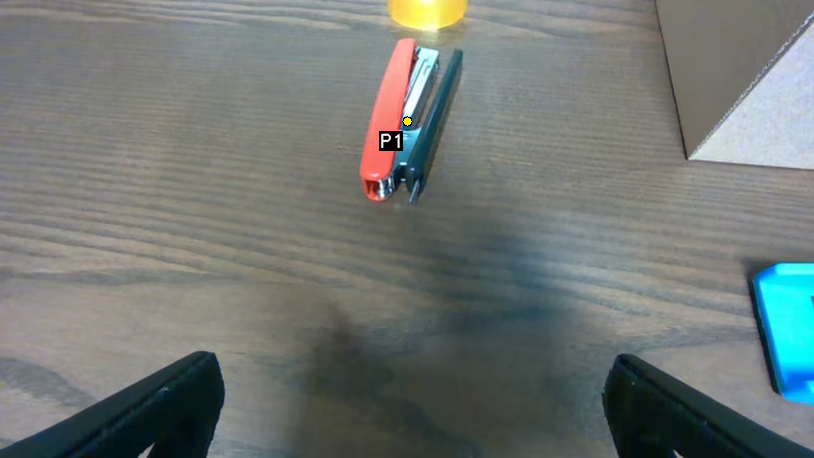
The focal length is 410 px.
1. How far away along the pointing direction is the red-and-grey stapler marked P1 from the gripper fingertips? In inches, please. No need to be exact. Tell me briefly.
Roughly 6 inches.
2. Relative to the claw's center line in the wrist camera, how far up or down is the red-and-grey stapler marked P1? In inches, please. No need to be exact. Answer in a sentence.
That's 1 inch up, gripper frame.
